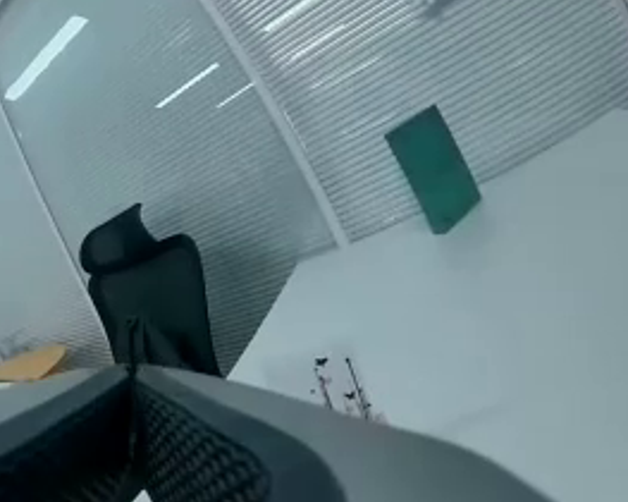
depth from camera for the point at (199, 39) 1.053m.
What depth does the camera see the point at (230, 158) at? 1.174m.
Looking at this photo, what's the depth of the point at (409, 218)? 1.119m.
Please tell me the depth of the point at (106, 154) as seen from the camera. 1.224m.
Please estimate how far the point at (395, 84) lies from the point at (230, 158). 0.559m.
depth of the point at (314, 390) 0.551m.
